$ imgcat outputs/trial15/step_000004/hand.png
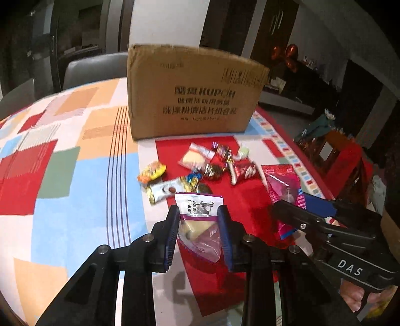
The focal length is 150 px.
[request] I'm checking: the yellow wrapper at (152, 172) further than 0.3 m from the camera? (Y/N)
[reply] N
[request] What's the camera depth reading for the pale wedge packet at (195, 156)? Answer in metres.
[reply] Around 0.235 m
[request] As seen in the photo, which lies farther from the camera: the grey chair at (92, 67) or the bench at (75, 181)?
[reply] The grey chair
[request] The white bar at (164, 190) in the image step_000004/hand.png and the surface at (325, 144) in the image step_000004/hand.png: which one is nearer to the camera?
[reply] The white bar at (164, 190) in the image step_000004/hand.png
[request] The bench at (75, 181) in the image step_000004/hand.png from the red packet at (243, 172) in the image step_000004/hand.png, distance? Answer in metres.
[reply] Around 0.255 m
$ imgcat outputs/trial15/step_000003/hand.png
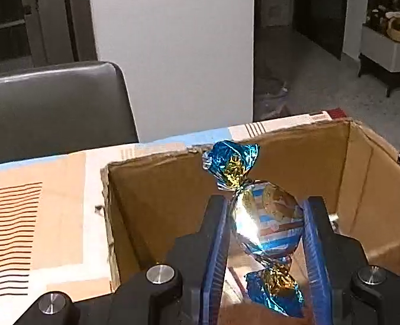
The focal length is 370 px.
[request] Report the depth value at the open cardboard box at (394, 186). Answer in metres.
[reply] Around 0.282 m
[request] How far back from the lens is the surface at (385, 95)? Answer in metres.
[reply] Around 2.129 m
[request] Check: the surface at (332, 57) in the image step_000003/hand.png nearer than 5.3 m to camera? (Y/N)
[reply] Y
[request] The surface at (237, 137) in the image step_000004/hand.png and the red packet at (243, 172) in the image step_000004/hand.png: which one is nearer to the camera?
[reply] The red packet at (243, 172) in the image step_000004/hand.png
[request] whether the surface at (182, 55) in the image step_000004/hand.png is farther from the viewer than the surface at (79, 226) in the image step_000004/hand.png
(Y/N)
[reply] Y
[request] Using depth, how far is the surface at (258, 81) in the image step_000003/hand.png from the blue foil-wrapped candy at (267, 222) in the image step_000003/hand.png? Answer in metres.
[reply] Around 1.799 m
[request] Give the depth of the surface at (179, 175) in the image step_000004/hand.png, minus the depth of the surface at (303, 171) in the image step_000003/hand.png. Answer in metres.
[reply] -0.122 m
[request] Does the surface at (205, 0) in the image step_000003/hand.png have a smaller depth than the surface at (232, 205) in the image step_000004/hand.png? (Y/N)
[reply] N
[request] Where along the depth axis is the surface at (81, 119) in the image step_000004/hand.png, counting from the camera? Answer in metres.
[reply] Around 0.267 m
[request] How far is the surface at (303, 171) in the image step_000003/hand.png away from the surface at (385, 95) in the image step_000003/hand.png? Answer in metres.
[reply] Around 2.147 m
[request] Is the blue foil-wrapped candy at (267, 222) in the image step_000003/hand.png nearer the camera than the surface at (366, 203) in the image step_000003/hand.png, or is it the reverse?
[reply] The blue foil-wrapped candy at (267, 222) in the image step_000003/hand.png
